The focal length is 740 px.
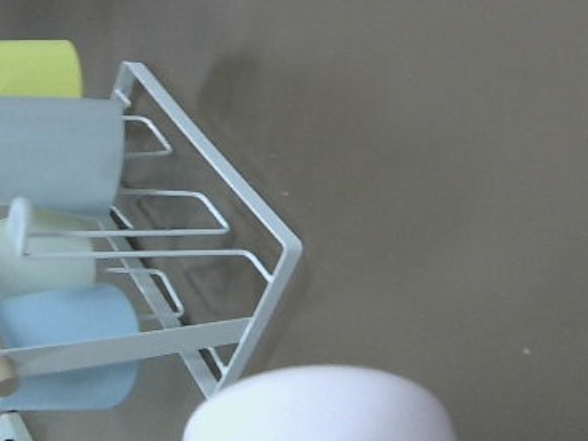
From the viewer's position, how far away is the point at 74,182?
420 millimetres

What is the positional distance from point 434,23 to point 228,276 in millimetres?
219

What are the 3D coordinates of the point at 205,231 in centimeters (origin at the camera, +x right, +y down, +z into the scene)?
(-5.7, 0.7, 47.5)

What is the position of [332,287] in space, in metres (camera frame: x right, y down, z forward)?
(0.022, 0.038, 0.424)

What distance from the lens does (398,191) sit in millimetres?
385

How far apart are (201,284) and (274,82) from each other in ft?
0.51

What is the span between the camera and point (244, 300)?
483 mm

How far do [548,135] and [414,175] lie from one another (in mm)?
75

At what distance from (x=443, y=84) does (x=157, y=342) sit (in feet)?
0.68

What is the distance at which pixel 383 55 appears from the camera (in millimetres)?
388

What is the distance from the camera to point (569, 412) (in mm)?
324

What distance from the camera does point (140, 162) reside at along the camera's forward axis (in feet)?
1.88

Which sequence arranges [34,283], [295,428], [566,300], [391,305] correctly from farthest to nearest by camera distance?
[34,283] → [391,305] → [566,300] → [295,428]

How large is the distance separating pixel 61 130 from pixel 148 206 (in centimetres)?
16.1

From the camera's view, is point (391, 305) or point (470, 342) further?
point (391, 305)

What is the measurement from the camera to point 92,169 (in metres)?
0.42

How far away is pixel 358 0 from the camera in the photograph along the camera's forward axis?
399mm

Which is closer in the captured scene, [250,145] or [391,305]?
[391,305]

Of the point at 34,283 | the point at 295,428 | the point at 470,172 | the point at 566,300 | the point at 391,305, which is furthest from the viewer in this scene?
the point at 34,283

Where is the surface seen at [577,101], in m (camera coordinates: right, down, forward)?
(0.119, -0.050, 0.312)

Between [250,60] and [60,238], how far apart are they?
0.532 feet

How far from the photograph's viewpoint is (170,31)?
21.05 inches

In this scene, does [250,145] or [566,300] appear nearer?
[566,300]
